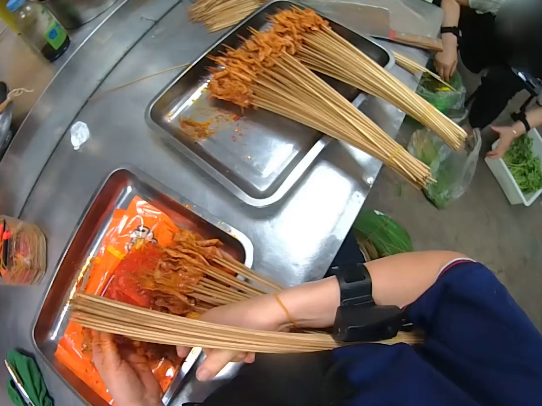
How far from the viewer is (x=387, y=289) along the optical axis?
0.284 meters

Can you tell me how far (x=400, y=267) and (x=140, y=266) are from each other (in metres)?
0.384

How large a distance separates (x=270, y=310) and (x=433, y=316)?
161 millimetres

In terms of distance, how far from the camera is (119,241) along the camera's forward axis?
0.451 meters

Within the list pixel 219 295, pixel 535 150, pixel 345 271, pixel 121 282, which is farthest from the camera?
pixel 535 150

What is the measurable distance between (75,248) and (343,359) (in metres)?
0.452

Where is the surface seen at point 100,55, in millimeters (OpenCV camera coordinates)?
(-366, -323, 513)

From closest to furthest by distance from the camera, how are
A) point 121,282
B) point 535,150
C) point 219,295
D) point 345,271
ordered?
1. point 345,271
2. point 219,295
3. point 121,282
4. point 535,150

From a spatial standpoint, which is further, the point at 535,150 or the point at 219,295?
the point at 535,150

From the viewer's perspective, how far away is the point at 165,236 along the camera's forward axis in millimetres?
445

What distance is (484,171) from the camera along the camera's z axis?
1.060 metres

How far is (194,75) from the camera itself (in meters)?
0.507

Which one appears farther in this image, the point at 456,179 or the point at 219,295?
the point at 456,179

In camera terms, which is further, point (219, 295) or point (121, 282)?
point (121, 282)

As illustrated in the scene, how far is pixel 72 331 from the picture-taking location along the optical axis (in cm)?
41.9

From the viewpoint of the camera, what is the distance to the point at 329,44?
1.472 feet

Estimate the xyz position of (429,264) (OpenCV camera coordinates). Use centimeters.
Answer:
(17.0, 6.3, 28.4)

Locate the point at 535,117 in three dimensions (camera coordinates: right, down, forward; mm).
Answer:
(963, -341, 746)

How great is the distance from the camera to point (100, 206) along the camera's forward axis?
1.481 ft

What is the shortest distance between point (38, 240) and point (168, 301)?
12.27 inches

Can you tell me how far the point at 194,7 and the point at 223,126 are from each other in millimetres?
352

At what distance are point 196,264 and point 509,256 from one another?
4.357ft

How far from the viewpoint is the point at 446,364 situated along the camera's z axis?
162 mm
